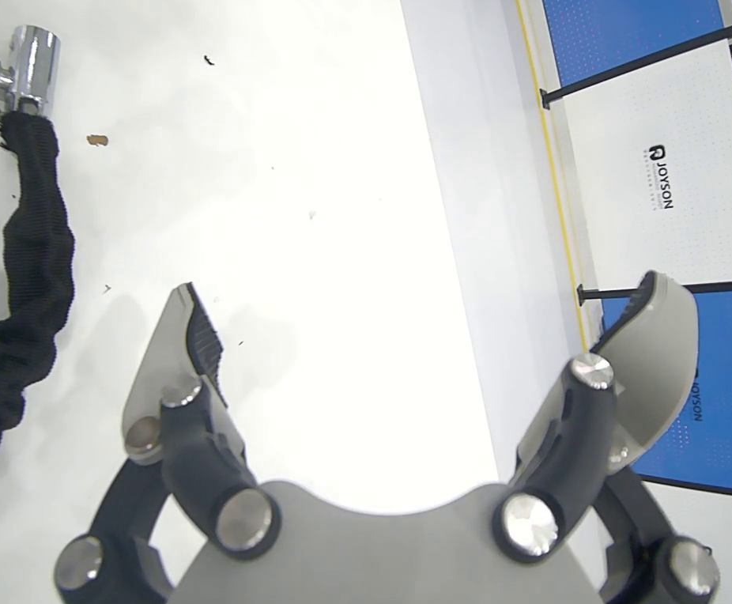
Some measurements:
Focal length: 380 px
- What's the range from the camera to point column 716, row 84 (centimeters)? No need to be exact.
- It's 171 cm away.
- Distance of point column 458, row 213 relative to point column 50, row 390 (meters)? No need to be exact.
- 1.54 m
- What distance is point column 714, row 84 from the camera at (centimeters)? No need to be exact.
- The depth is 172 cm.
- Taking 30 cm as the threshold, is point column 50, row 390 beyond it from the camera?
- No
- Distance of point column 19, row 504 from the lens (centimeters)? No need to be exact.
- The depth is 17 cm.
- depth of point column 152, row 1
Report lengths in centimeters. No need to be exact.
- Roughly 21 cm from the viewpoint.
